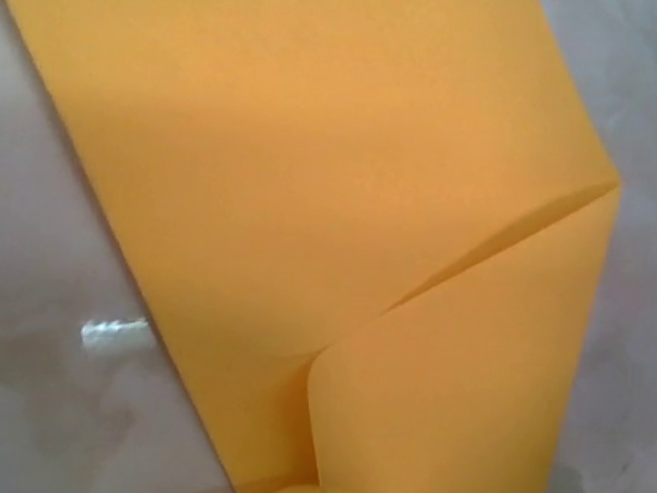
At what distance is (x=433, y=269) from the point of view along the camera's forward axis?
0.351ft

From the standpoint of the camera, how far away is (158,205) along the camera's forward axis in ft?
0.277

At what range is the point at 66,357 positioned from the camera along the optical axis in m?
0.078

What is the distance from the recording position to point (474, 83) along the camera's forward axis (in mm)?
116

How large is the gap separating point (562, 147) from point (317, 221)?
5.9 centimetres

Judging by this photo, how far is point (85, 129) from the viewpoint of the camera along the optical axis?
8.1 cm

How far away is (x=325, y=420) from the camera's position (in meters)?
0.093

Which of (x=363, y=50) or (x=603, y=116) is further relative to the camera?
(x=603, y=116)

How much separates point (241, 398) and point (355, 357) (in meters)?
0.020

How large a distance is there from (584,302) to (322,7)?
0.077m

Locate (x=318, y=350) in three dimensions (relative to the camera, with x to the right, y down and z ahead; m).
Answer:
(-0.001, 0.016, 0.094)

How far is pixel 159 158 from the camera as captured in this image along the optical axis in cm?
8.5

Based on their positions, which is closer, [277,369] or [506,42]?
[277,369]

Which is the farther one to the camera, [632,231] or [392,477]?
[632,231]

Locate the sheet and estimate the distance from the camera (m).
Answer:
(295, 142), 0.096 m

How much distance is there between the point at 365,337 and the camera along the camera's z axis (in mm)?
99

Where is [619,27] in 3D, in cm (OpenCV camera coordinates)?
(6.5, -4.9, 14.4)
